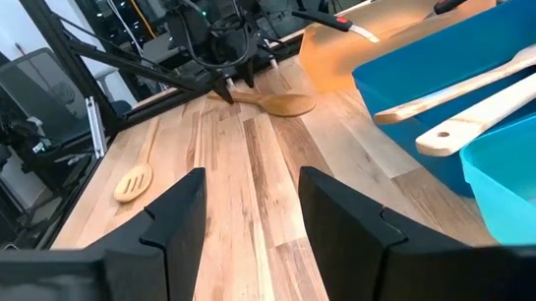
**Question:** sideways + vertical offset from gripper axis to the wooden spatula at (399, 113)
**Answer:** right 116 mm; down 21 mm

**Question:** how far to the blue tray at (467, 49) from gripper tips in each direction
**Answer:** right 275 mm; up 5 mm; forward 292 mm

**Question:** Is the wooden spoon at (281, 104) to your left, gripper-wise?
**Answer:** no

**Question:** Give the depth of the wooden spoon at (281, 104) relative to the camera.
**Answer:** around 542 mm

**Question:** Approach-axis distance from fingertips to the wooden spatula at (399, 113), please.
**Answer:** around 129 mm

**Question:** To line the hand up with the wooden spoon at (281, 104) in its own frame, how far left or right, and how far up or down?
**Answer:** right 77 mm; down 105 mm

